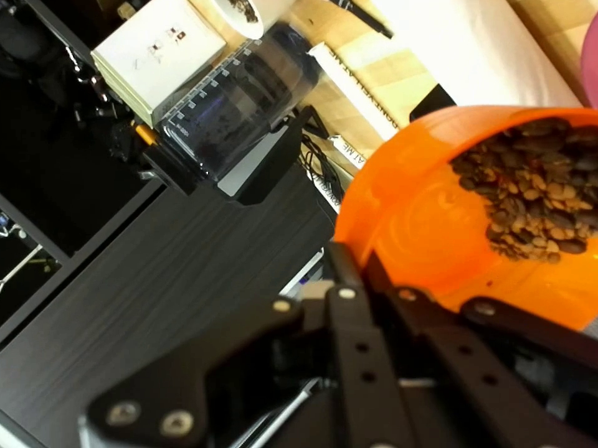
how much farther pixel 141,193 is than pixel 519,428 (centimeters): 103.4
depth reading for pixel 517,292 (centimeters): 20.4
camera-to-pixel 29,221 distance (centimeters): 104.1
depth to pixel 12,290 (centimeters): 115.2
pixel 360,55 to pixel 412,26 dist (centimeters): 17.9
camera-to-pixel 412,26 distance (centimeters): 27.1
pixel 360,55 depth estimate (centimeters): 44.4
